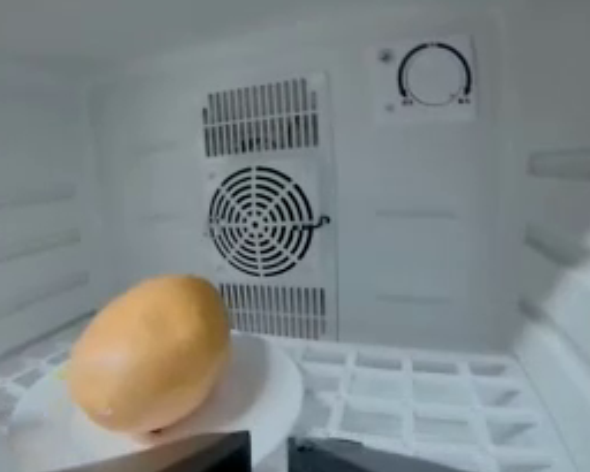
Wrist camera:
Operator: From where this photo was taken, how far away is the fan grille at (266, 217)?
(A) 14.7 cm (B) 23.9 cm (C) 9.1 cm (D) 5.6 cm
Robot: B
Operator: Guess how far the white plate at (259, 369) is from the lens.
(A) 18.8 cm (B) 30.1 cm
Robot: A
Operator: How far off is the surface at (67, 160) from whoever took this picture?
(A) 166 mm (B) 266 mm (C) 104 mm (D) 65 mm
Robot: B
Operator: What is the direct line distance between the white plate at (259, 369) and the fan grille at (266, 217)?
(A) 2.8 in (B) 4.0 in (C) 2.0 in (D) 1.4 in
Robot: B
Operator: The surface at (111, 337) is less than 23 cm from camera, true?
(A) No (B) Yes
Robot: B
